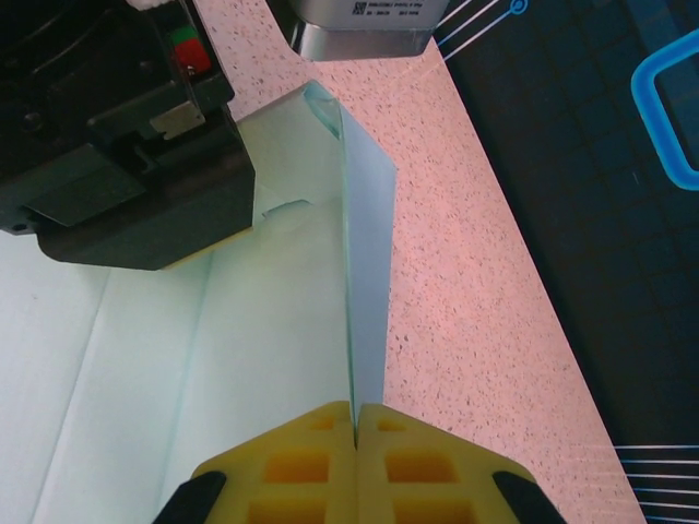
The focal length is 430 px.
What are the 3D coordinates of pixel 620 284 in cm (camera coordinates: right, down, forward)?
(29.0, 1.9, 45.5)

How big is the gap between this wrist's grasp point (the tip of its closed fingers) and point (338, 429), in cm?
1.7

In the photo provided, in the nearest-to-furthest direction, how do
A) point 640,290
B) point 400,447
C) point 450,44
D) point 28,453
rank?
point 400,447 → point 28,453 → point 640,290 → point 450,44

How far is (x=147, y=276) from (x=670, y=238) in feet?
1.524

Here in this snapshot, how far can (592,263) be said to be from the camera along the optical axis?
1.532 ft

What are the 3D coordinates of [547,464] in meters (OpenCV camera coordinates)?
(0.174, 0.175, 0.374)

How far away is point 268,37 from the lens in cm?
29.0

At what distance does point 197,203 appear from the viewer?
0.117 m

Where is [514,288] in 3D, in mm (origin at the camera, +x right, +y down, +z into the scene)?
(165, 23, 430)

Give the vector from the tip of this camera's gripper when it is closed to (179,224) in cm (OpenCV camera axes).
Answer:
(-5.1, -4.7, 3.0)

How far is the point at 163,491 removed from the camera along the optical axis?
16.8 cm

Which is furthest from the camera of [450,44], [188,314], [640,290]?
[450,44]

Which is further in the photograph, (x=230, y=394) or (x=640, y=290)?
(x=640, y=290)

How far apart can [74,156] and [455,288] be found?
31.4 cm

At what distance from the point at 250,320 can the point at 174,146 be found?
0.099 meters

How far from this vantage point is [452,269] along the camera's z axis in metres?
0.362

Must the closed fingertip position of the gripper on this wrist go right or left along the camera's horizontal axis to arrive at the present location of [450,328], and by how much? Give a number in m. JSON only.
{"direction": "right", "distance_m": 0.076}

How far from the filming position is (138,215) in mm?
113

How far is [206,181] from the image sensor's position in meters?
0.112

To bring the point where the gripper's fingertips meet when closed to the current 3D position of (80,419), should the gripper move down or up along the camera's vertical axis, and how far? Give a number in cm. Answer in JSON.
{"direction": "down", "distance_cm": 2.3}

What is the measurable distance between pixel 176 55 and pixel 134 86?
1.3 cm

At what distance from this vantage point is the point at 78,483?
152 millimetres

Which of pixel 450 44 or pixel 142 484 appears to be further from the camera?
pixel 450 44

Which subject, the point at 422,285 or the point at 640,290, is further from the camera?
the point at 640,290

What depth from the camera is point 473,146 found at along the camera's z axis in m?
0.461

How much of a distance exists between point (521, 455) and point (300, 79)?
0.342 meters

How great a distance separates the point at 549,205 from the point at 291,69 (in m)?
0.328
